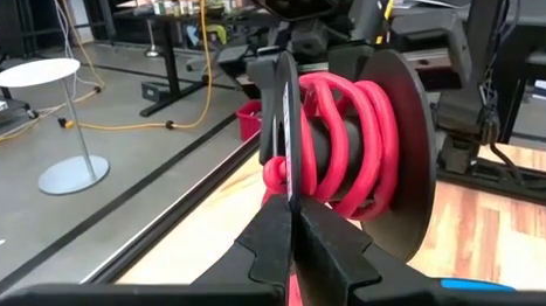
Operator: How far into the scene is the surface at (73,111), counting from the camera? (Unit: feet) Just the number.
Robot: 6.7
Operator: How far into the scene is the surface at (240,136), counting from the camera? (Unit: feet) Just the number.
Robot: 8.5
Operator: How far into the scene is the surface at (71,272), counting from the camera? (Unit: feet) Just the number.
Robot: 5.1
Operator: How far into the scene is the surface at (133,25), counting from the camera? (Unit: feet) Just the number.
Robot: 15.3
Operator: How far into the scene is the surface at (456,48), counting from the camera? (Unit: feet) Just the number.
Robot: 0.7
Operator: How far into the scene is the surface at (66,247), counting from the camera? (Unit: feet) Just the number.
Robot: 5.5
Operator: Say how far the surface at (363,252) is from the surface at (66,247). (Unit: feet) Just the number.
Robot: 6.4
